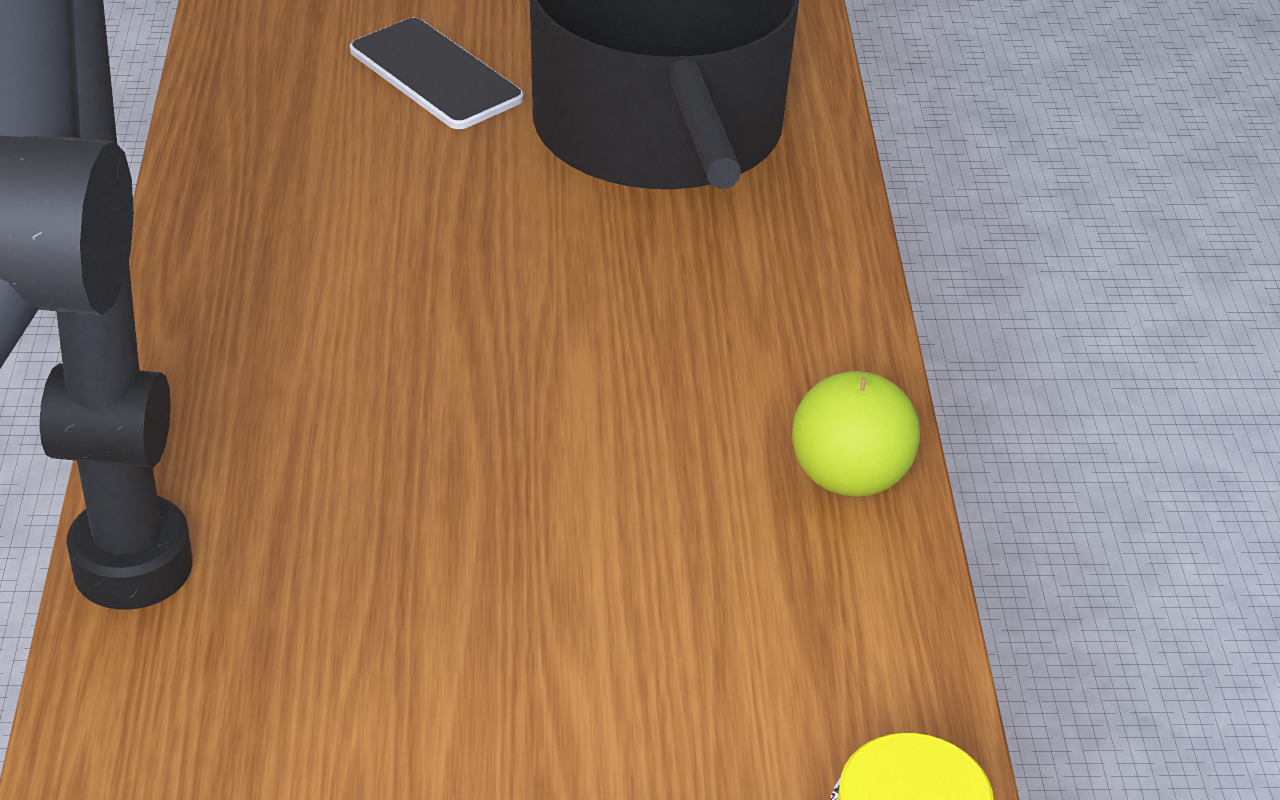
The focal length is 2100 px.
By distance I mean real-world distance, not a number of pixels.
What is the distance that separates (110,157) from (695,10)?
42.34 inches

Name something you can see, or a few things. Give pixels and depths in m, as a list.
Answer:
- pot [643, 96]: 1.495 m

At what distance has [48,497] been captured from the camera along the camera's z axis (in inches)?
87.84

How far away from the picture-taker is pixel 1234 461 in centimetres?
234.5

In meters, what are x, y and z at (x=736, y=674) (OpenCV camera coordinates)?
(0.055, 0.157, 1.203)

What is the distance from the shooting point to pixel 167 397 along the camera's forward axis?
1178mm

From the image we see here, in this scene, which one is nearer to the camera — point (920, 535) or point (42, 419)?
point (42, 419)

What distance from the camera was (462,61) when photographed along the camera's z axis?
1.653 meters

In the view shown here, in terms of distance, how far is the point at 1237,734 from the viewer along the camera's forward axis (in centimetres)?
205.2

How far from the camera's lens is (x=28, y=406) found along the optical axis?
2.336 meters

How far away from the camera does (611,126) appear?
152.0 cm

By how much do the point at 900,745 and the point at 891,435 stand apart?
276 mm

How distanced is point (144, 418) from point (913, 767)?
1.475 feet

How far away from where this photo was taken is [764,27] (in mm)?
1628

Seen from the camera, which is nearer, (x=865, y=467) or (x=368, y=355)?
(x=865, y=467)

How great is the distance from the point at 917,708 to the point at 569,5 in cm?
68.7

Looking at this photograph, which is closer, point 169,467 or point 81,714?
point 81,714

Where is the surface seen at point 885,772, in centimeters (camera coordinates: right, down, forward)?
(12.0, 18.2, 102.6)
